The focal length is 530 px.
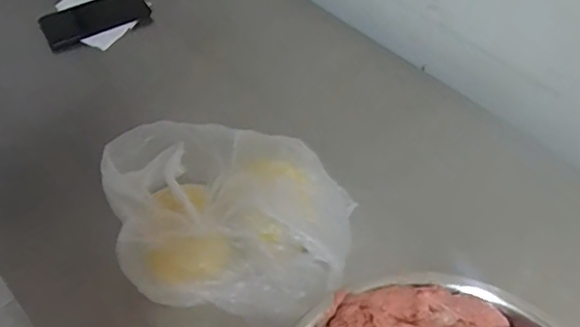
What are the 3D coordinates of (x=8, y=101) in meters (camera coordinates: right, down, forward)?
(-0.849, -0.188, 1.570)

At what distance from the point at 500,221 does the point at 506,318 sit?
0.25 m

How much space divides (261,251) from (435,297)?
0.17 meters

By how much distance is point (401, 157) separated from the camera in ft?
2.44

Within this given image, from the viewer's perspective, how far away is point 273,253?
529 millimetres

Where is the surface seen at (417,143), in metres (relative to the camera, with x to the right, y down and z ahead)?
(0.175, -0.027, 0.743)

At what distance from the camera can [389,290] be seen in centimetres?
44.1

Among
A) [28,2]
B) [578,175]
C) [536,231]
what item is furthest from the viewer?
[28,2]

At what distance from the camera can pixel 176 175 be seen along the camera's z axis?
0.52 m

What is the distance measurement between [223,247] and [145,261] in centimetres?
7.5

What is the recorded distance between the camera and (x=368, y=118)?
0.76m

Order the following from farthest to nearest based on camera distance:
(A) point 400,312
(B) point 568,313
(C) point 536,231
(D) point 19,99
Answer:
(D) point 19,99 → (C) point 536,231 → (B) point 568,313 → (A) point 400,312

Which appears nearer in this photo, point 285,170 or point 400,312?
point 400,312

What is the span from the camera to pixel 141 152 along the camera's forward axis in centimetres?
53.5

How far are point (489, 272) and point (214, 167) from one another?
0.36 m

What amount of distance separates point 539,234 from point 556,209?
4.8cm

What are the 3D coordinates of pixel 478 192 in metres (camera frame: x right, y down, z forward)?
(0.247, 0.038, 0.710)

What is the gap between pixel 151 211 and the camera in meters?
0.49

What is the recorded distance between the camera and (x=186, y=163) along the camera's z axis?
1.780ft

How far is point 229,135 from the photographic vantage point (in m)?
0.52

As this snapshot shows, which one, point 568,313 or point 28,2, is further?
point 28,2

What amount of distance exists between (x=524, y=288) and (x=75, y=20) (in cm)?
75.6
